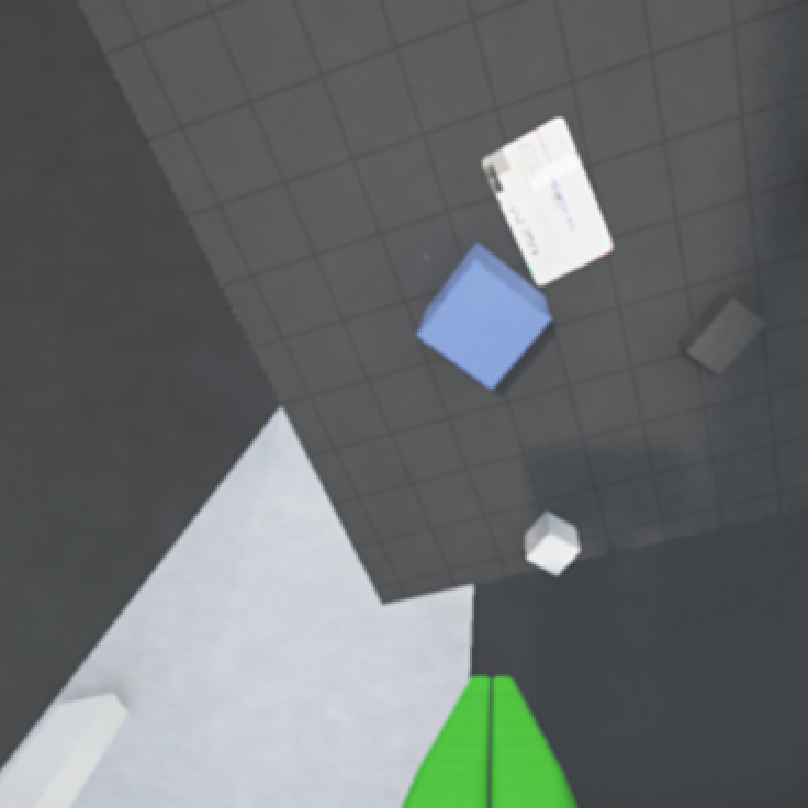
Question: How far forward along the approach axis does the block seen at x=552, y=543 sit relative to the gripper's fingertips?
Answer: ~10.7 inches

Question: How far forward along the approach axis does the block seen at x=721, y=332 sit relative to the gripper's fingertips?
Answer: ~11.2 inches

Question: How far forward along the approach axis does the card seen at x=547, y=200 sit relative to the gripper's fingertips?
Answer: ~12.0 inches

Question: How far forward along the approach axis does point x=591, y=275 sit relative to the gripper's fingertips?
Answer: ~12.1 inches

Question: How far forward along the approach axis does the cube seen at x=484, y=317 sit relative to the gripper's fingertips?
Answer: ~9.7 inches

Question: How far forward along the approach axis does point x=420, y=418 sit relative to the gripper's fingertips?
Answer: ~11.9 inches

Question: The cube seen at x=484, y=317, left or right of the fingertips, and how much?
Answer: 0.3 inches to the left

